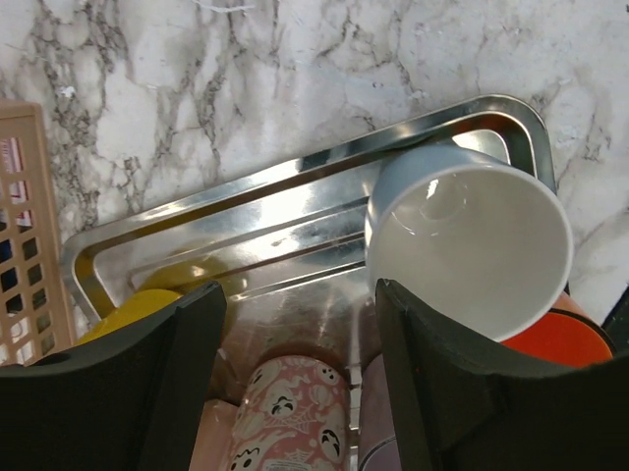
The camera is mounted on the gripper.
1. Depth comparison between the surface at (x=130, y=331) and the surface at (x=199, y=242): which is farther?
The surface at (x=199, y=242).
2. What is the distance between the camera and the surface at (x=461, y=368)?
Around 6.6 cm.
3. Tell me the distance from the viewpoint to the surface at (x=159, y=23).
Around 22.8 cm.
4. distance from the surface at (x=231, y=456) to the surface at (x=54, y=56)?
Around 27.4 cm.
